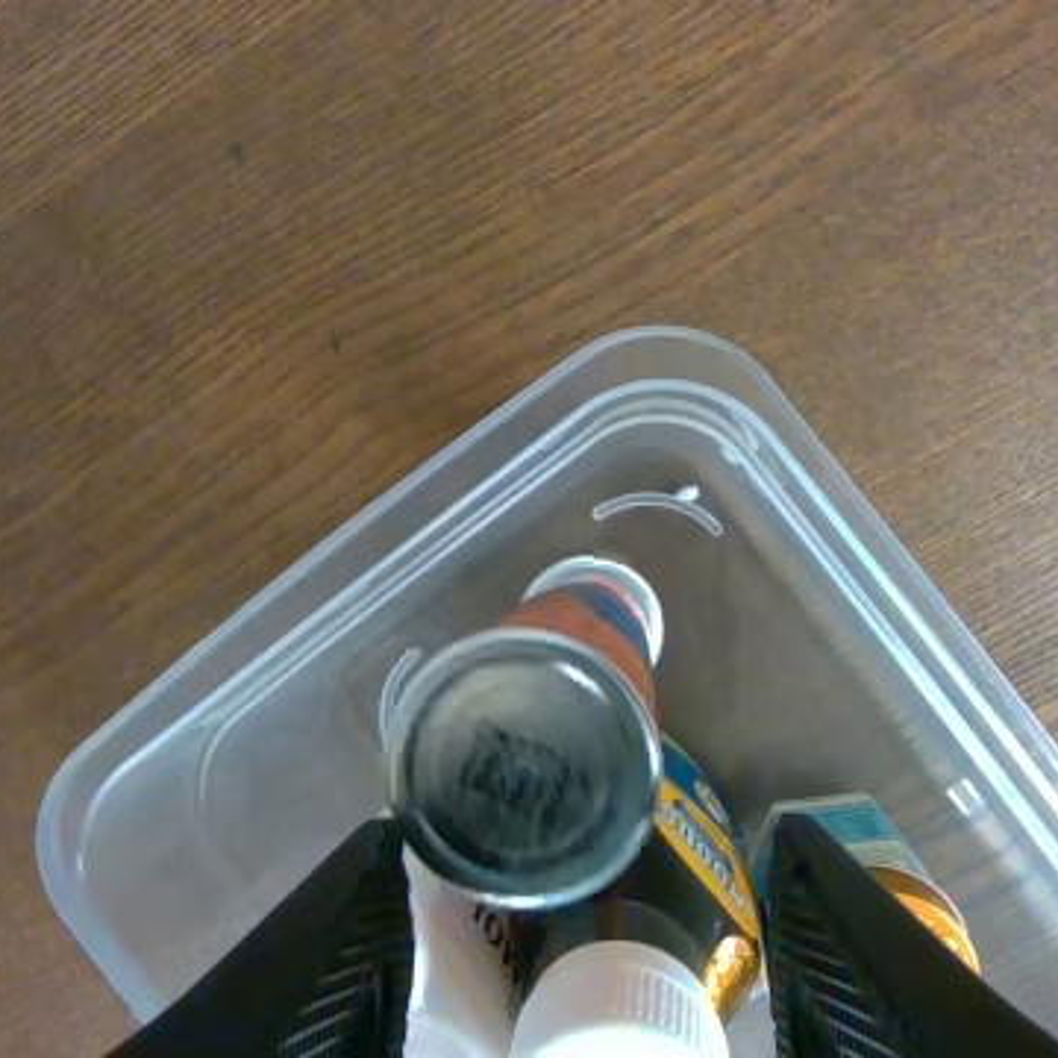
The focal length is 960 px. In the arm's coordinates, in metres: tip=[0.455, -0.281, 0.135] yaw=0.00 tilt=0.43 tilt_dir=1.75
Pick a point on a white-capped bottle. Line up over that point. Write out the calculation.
White-capped bottle: pixel (609, 1012)
Going straight down, the gripper lands at: (585, 867)
Offset right in the picture ≈ 0.001 m
Offset up in the picture ≈ -0.027 m
Picture right, in the arm's axes = (cos(yaw), sin(yaw)) = (cos(0.00), sin(0.00)) = (1.000, 0.000)
Picture up, in the arm's axes = (-sin(yaw), cos(yaw)) = (0.000, 1.000)
Move = offset right × picture right + offset up × picture up = 0.001 × (1.000, 0.000) + (-0.027) × (0.000, 1.000) = (0.001, -0.027) m
Goal = tip + move = (0.455, -0.281) + (0.001, -0.027) = (0.456, -0.308) m
Length of the move = √(0.001² + (-0.027)²) = 0.027 m
Already lined up (within 0.02 m)? 0.027 ≥ 0.02, so no
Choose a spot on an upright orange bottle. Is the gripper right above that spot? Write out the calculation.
Upright orange bottle: pixel (524, 771)
Going straight down, the gripper lands at: (585, 867)
Offset right in the picture ≈ -0.006 m
Offset up in the picture ≈ 0.012 m
Picture right, in the arm's axes = (cos(yaw), sin(yaw)) = (cos(0.00), sin(0.00)) = (1.000, 0.000)
Picture up, in the arm's axes = (-sin(yaw), cos(yaw)) = (0.000, 1.000)
Move = offset right × picture right + offset up × picture up = -0.006 × (1.000, 0.000) + 0.012 × (0.000, 1.000) = (-0.006, 0.012) m
Goal = tip + move = (0.455, -0.281) + (-0.006, 0.012) = (0.449, -0.269) m
Length of the move = √((-0.006)² + 0.012²) = 0.013 m
Lined up (within 0.02 m)? 0.013 < 0.02, so yes
